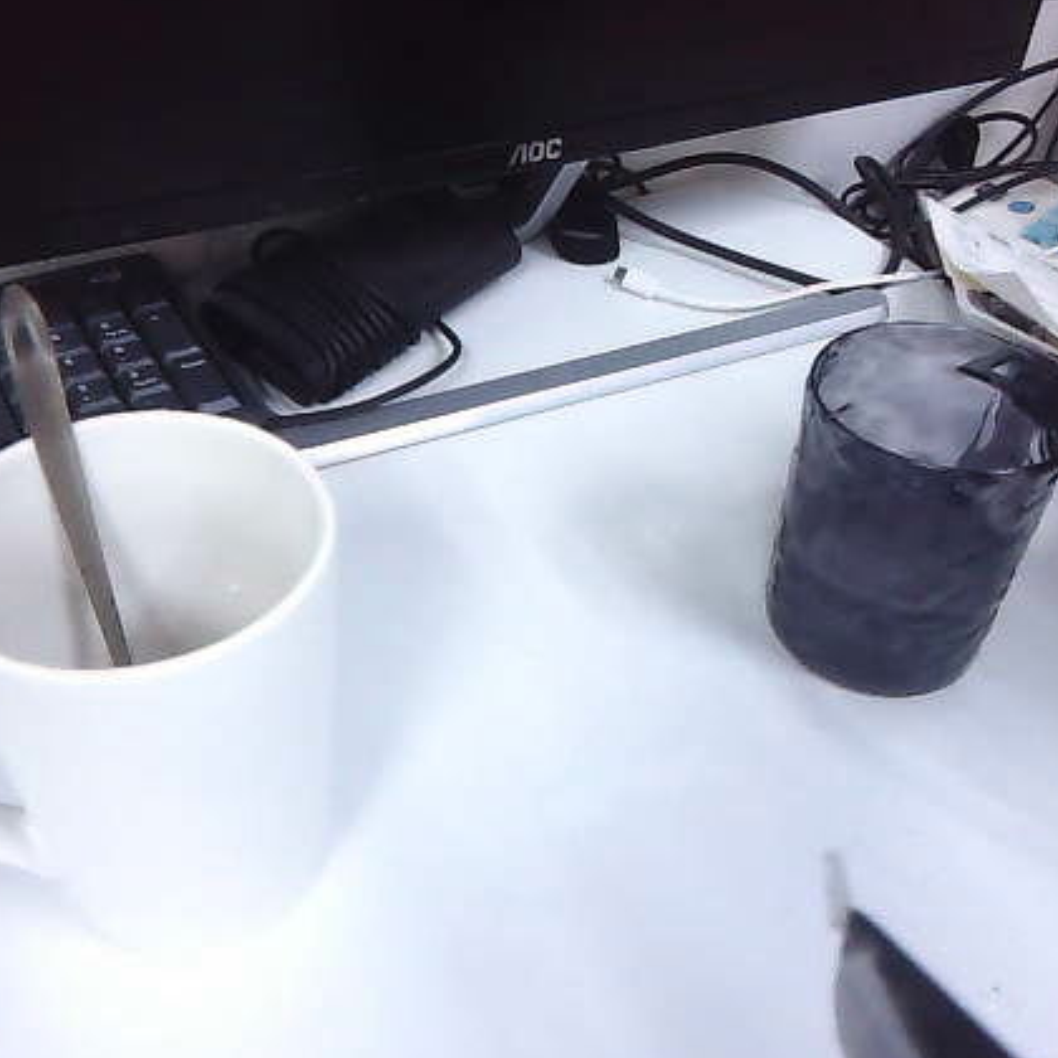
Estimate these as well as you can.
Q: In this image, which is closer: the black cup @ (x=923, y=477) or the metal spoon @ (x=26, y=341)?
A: Closer: the metal spoon
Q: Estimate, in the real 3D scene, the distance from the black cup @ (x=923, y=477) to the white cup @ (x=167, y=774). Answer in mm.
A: Close to 209 millimetres.
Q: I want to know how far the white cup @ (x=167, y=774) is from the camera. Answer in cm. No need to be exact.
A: 24 centimetres, roughly.
